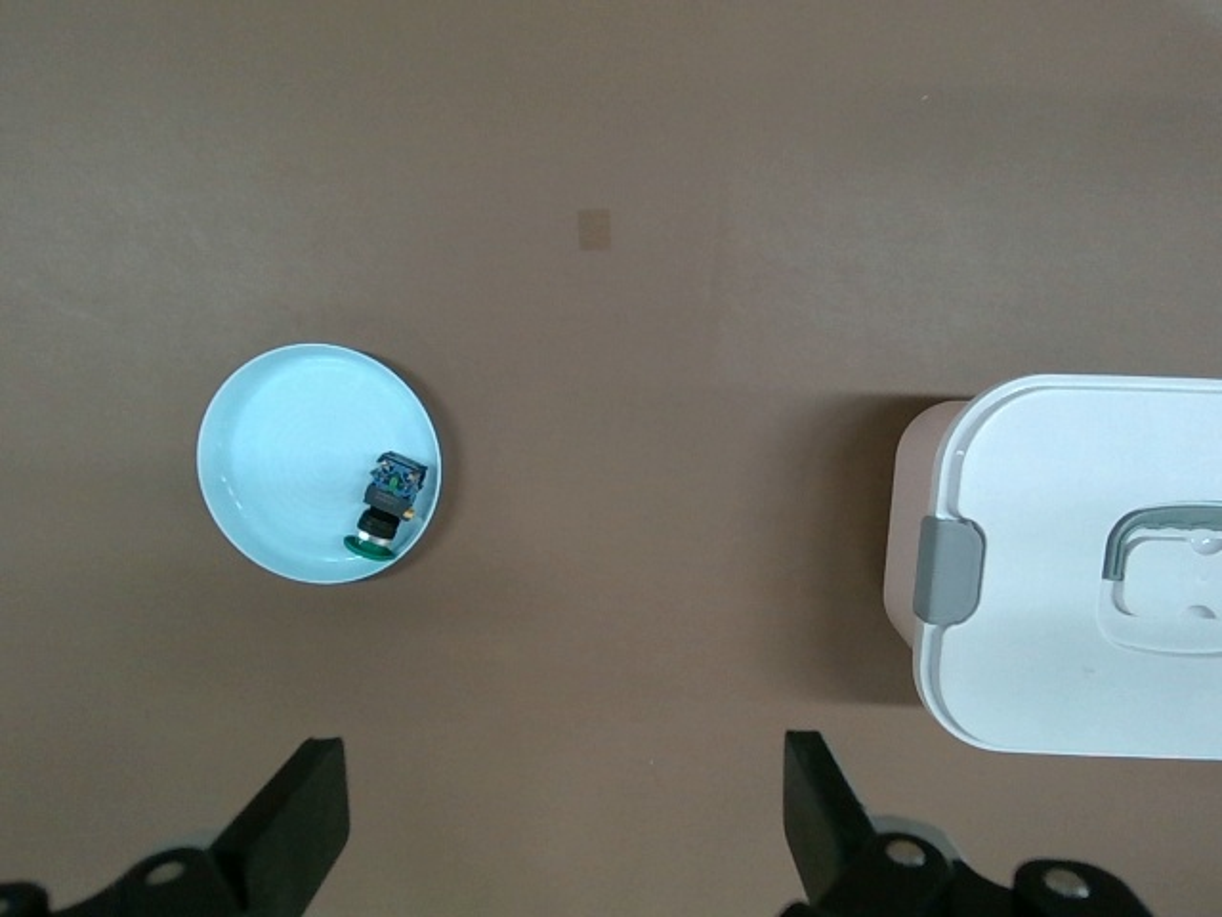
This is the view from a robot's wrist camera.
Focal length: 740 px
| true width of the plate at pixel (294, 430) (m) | 0.18 |
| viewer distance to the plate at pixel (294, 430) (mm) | 573 |
